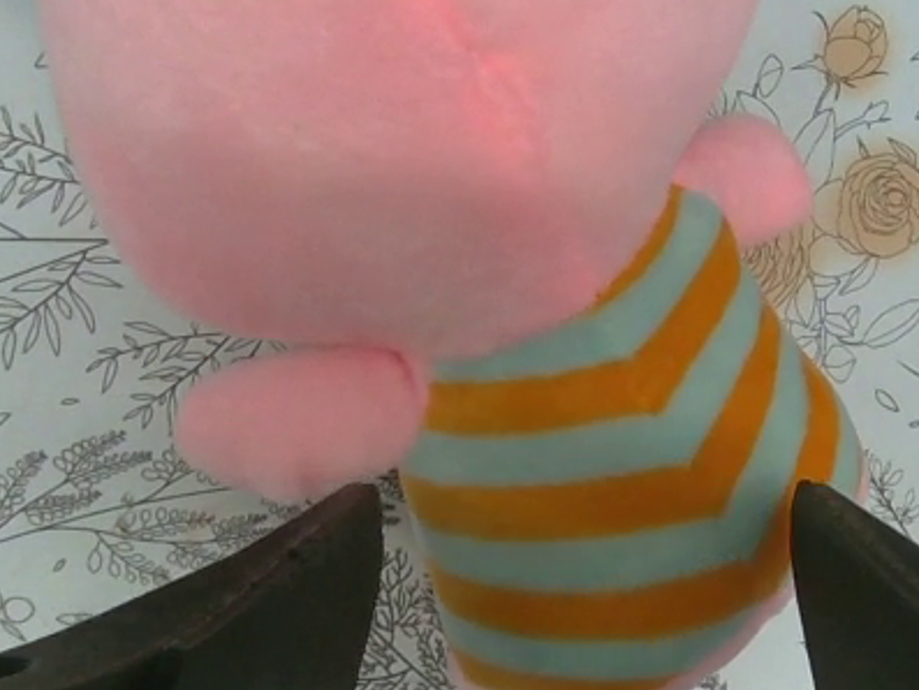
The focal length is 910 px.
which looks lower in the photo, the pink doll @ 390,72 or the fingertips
the fingertips
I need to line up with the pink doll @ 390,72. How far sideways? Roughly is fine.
left 1 inch
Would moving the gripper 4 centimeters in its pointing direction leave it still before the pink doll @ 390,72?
nope
